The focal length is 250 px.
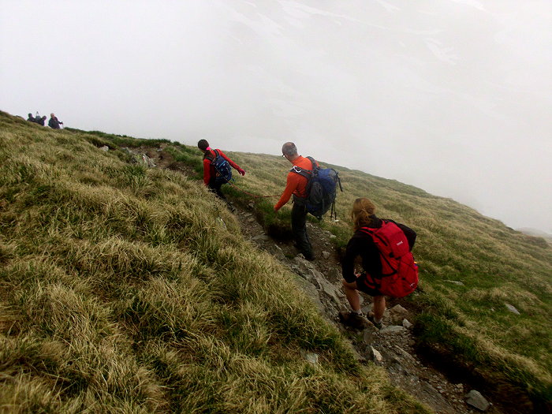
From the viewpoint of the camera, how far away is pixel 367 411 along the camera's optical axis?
3.06 meters

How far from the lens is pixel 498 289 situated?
30.9ft

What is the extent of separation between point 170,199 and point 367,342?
5901mm

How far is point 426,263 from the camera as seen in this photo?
1107 cm

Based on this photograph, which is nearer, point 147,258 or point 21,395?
point 21,395

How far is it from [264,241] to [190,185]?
326 centimetres

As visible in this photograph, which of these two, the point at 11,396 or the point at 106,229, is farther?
the point at 106,229

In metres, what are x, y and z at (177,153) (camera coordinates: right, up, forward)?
(-6.76, 3.69, 17.39)

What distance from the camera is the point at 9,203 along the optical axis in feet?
15.8

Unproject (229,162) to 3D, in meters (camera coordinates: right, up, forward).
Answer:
(-1.89, 1.81, 10.17)

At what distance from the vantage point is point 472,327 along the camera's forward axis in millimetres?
6574

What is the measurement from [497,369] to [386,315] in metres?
2.42

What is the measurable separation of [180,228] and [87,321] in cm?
288

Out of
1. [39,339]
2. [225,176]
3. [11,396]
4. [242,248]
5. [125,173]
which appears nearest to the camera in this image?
[11,396]

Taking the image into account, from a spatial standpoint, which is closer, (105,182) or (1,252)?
(1,252)

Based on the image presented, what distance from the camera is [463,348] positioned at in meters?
5.77

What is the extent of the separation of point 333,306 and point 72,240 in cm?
576

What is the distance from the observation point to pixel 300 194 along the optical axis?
791cm

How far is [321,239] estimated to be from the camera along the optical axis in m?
10.4

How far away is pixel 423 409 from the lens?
11.6 ft

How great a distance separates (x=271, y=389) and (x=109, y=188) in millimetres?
5696

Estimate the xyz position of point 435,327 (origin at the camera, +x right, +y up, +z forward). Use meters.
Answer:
(4.08, -3.08, 6.45)

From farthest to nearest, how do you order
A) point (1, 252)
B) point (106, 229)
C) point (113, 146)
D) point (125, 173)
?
point (113, 146)
point (125, 173)
point (106, 229)
point (1, 252)
